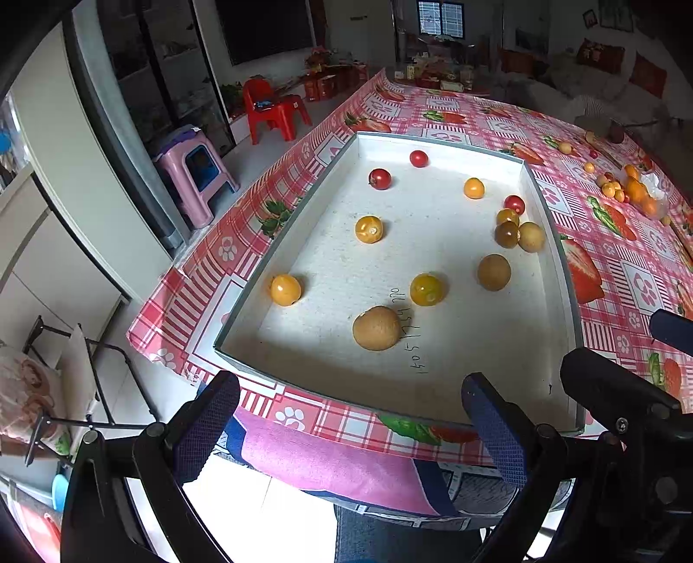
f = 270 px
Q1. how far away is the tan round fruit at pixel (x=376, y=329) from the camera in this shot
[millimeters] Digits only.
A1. 144

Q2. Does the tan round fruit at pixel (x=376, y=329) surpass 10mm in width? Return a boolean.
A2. true

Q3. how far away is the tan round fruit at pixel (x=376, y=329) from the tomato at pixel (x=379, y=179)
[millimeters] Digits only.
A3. 166

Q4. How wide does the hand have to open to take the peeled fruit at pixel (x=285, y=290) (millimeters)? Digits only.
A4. 21

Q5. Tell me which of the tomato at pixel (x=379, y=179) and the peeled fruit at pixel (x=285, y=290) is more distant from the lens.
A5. tomato

